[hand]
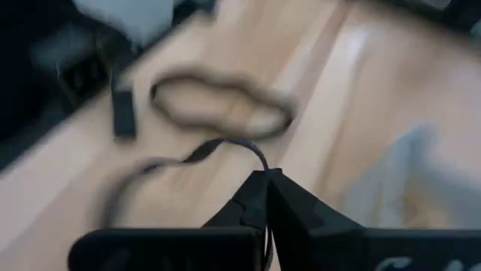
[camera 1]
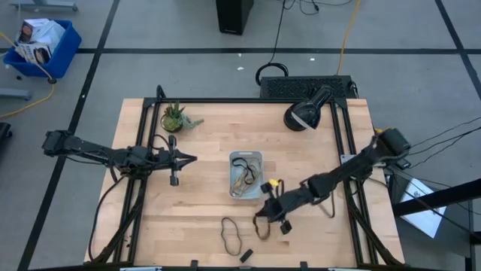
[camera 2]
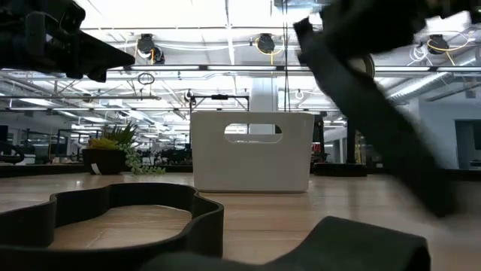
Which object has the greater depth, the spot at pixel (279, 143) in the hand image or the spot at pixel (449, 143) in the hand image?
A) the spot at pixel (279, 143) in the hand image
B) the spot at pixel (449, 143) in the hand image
B

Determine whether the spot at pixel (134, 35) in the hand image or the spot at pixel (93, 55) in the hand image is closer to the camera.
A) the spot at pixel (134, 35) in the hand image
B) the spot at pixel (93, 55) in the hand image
B

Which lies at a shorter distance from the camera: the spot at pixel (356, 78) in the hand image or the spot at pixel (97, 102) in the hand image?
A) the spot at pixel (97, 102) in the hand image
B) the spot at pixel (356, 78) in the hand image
A

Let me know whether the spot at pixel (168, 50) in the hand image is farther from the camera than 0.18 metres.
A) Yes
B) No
A

